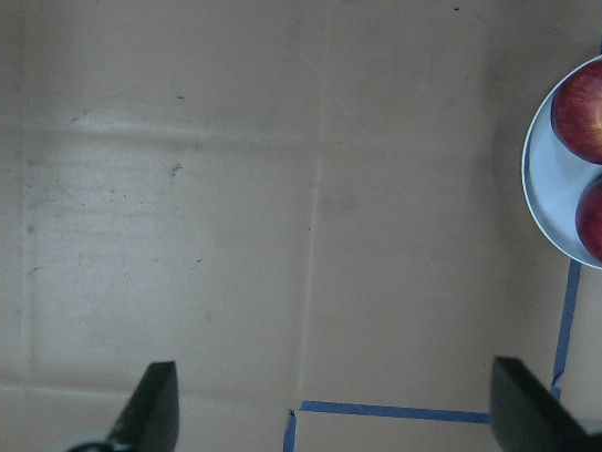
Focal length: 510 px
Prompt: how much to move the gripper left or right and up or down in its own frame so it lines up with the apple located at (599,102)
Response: Right 0.202 metres and up 0.096 metres

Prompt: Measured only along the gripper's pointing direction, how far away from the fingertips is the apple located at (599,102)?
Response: ~0.214 metres

